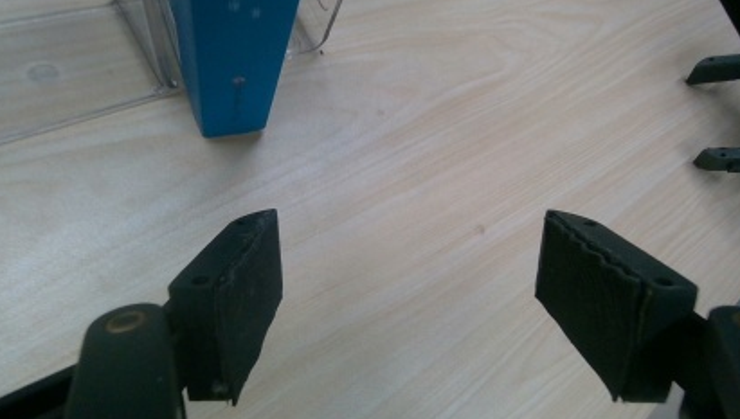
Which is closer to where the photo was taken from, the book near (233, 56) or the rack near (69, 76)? the book
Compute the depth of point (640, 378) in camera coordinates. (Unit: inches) 2.7 inches
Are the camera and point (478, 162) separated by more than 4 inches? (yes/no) yes
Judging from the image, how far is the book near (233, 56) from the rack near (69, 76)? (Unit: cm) 8.6 centimeters
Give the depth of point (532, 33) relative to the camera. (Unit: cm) 27.5 centimeters
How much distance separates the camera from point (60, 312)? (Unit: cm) 14.2 centimeters
